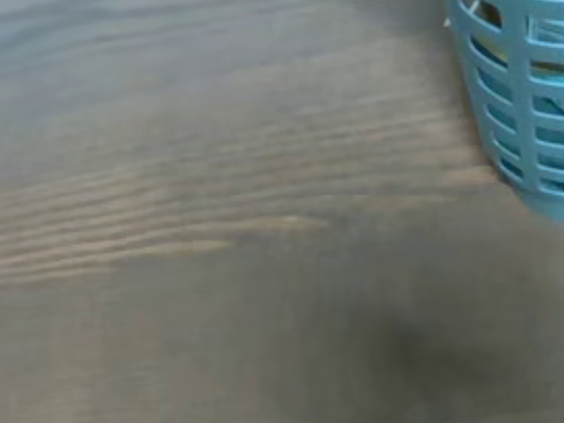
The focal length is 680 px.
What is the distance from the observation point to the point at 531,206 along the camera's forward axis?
0.362 metres

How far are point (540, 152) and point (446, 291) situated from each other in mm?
101

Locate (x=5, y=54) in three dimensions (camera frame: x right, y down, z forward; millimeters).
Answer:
(-216, -124, 584)

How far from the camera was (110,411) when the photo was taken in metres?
0.383

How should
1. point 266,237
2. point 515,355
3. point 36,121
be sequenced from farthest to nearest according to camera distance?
point 36,121, point 266,237, point 515,355

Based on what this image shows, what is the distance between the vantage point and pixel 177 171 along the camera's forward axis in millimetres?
463

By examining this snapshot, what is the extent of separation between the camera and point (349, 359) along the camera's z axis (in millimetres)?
355

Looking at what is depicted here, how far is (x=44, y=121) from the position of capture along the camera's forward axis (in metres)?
0.527

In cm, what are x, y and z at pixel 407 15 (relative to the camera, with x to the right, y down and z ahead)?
(9.1, -14.0, 47.9)

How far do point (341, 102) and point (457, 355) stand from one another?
193 mm

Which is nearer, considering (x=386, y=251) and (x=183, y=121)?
(x=386, y=251)

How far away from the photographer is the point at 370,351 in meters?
0.354

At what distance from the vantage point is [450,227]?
1.242ft

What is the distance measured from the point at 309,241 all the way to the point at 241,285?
0.047 metres

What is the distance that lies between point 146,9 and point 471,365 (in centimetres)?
39.0

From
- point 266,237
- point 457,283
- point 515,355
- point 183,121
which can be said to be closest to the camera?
point 515,355

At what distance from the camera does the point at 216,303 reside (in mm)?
399

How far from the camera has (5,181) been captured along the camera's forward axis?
0.505 metres

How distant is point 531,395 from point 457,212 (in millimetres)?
115

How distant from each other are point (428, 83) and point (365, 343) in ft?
0.600

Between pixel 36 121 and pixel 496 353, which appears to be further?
pixel 36 121

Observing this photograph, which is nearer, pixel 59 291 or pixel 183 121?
pixel 59 291

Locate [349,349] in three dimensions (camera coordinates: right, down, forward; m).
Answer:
(0.037, 0.074, 0.358)
